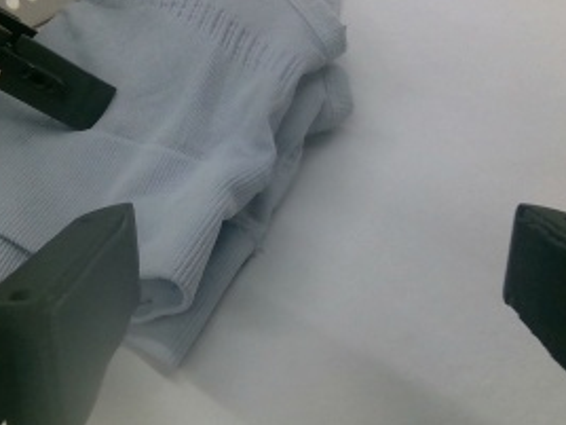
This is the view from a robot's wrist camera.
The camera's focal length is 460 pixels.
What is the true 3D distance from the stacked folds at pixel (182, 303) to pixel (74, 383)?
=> 2.4 inches
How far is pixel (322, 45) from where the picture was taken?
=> 7.4 inches
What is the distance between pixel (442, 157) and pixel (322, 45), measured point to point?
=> 2.8 inches
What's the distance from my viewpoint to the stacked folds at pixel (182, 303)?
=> 5.1 inches
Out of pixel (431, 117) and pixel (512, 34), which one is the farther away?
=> pixel (512, 34)
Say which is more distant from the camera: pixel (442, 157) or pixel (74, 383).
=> pixel (442, 157)
